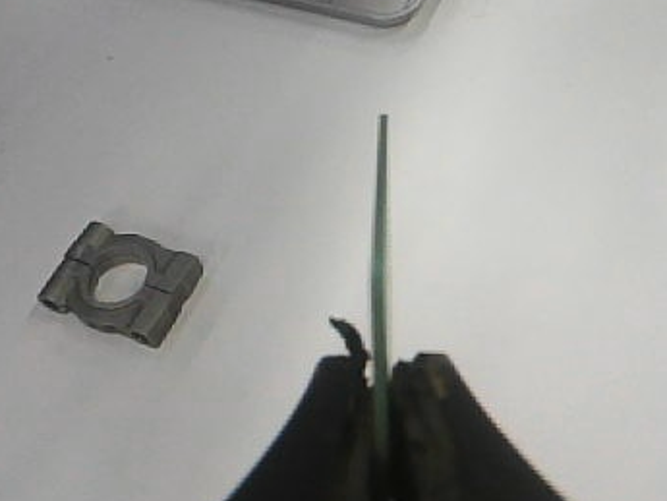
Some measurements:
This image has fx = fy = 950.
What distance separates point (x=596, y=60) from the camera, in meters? 0.419
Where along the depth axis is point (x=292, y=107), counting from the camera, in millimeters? 426
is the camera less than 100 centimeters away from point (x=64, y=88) Yes
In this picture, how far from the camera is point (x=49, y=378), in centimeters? 36.3
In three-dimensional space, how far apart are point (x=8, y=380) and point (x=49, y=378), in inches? 0.6
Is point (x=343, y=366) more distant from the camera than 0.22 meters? No
